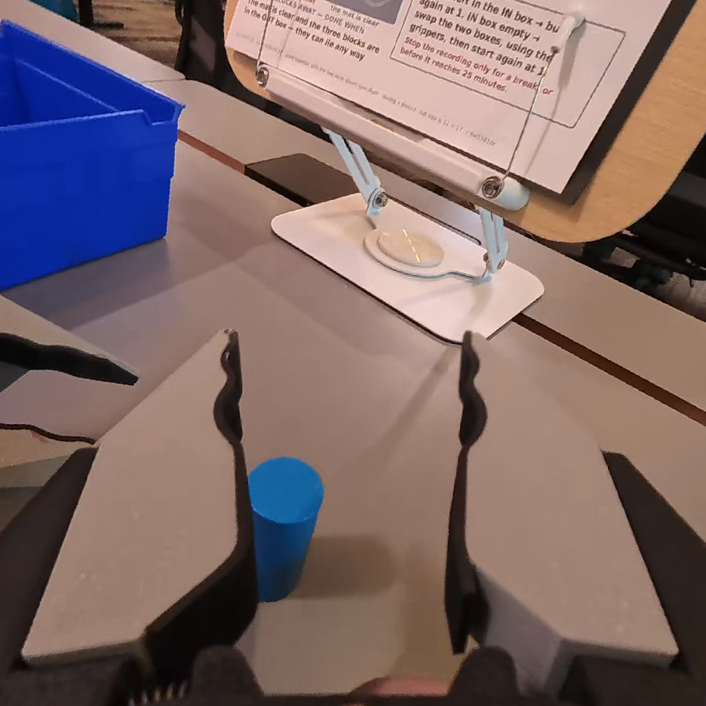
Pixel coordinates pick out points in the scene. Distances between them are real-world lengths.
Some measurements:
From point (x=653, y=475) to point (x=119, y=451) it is 335 mm.
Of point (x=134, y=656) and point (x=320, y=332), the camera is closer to point (x=134, y=656).
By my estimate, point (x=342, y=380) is 335 mm from the camera.
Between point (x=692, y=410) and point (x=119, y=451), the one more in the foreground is point (x=119, y=451).
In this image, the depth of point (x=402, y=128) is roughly 340 mm.
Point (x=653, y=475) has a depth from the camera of 323 mm.
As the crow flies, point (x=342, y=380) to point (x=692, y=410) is 270 mm.
